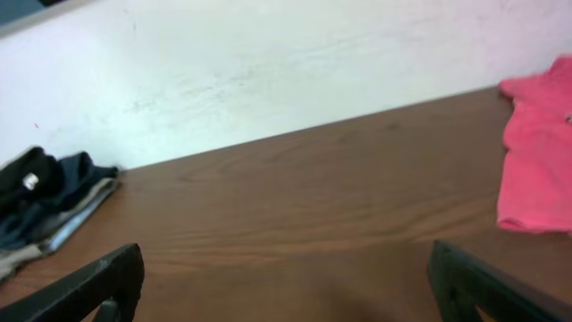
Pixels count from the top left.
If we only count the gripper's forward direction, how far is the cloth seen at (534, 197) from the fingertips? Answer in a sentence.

I'd say 19 cm.

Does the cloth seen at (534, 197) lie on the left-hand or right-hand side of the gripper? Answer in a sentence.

The answer is right.

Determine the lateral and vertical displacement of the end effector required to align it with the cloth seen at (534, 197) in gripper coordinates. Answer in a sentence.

Shift 27 cm right and 9 cm down.

